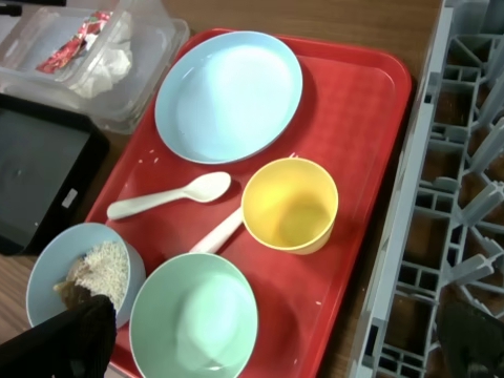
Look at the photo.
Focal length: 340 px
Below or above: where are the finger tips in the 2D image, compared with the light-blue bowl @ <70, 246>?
below

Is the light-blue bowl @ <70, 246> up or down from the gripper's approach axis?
down

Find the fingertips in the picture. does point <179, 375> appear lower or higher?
lower

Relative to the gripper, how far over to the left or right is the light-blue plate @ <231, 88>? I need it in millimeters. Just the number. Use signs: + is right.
-58

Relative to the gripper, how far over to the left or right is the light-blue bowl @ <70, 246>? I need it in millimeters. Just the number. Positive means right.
-221

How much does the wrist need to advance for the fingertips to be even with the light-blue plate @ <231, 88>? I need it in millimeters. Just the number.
366

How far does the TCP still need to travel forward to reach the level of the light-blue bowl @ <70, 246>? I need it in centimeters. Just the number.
23

